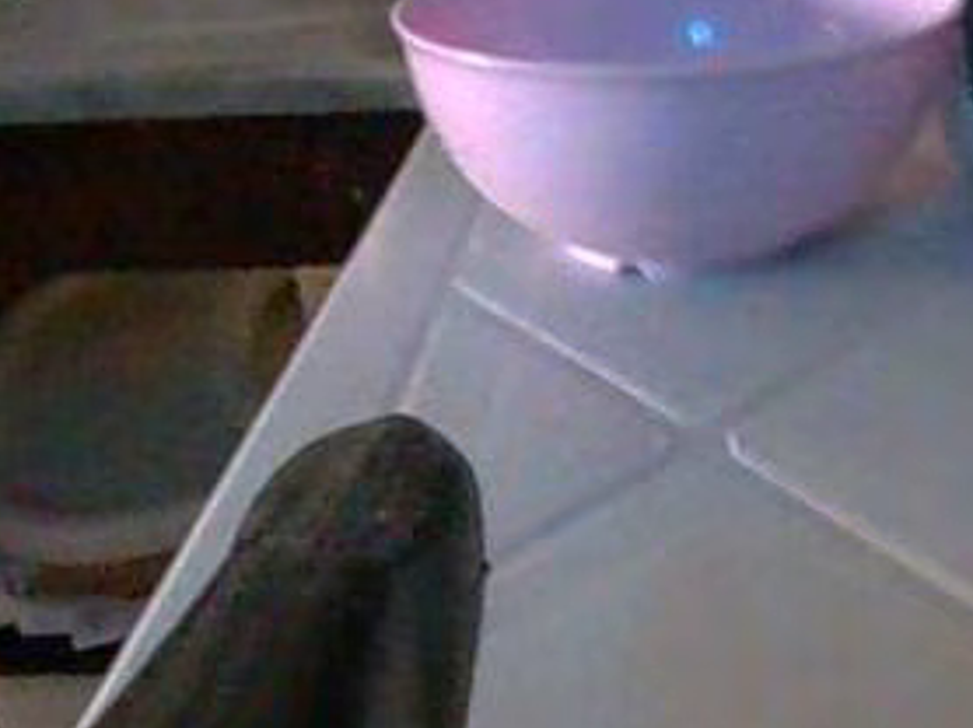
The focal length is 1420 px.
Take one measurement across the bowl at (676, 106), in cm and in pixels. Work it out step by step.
Actual span ≈ 12.5 cm
Endpoints: (425, 106), (929, 106)
Span in pixels = 929 - 425 = 504 px
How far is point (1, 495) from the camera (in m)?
0.968
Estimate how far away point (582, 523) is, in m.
0.278
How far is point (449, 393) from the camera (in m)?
0.318
